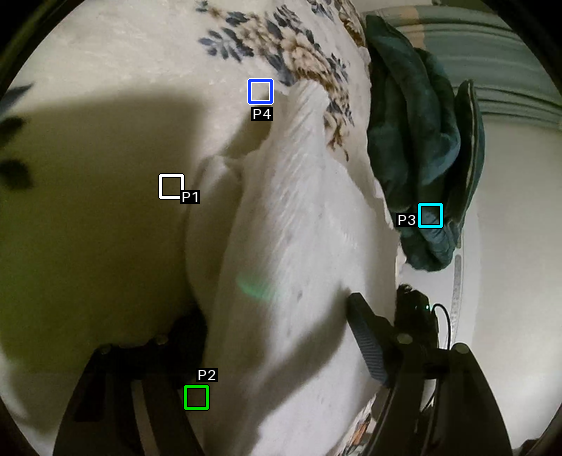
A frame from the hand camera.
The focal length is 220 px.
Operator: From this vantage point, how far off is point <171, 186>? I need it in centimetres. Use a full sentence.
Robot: Point <171, 186> sits 7.2 cm from the camera.
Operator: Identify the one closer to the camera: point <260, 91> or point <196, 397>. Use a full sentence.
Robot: From the camera's viewpoint, the closer of point <260, 91> and point <196, 397> is point <196, 397>.
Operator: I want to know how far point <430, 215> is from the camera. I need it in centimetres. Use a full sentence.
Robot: Point <430, 215> appears at a camera distance of 41.2 cm.
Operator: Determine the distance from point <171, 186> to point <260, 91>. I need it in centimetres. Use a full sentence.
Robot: The distance of point <171, 186> from point <260, 91> is about 8.4 cm.
